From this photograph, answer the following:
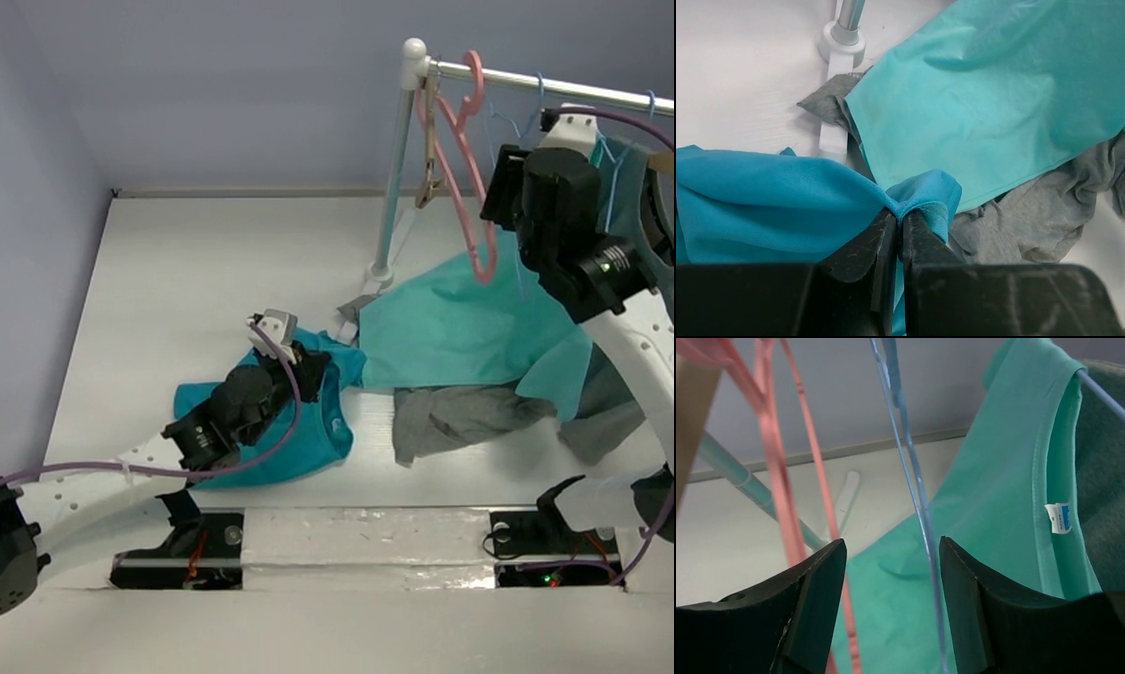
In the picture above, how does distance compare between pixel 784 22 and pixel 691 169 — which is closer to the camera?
pixel 691 169

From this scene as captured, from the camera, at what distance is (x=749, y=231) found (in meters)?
0.198

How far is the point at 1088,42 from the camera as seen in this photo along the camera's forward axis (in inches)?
14.94

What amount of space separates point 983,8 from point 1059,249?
1.136ft

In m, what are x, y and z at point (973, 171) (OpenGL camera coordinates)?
(0.087, -0.005, -0.362)

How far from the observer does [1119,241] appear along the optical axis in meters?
0.425

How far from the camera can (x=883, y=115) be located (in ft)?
1.146

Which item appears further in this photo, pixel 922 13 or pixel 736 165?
pixel 922 13

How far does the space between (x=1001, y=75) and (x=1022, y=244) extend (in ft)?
0.774

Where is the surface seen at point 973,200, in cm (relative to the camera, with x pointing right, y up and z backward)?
(8.2, -3.6, -33.9)

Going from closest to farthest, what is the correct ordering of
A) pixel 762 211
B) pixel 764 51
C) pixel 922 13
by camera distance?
pixel 762 211
pixel 764 51
pixel 922 13

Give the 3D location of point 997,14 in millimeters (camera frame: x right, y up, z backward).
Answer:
(134, 210, -423)

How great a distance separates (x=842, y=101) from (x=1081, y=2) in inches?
12.32

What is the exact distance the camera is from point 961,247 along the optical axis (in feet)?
1.078

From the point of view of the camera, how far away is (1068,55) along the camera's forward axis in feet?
1.304

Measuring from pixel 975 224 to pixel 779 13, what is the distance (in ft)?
1.207

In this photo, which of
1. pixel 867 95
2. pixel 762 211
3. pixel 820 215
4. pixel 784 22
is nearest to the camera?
pixel 820 215

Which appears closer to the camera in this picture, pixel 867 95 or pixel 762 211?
pixel 762 211

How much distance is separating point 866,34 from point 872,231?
411 mm

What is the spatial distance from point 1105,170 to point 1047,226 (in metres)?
0.154

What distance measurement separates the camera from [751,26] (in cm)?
39.3

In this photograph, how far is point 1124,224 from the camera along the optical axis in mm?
446

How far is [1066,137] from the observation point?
1.356 ft
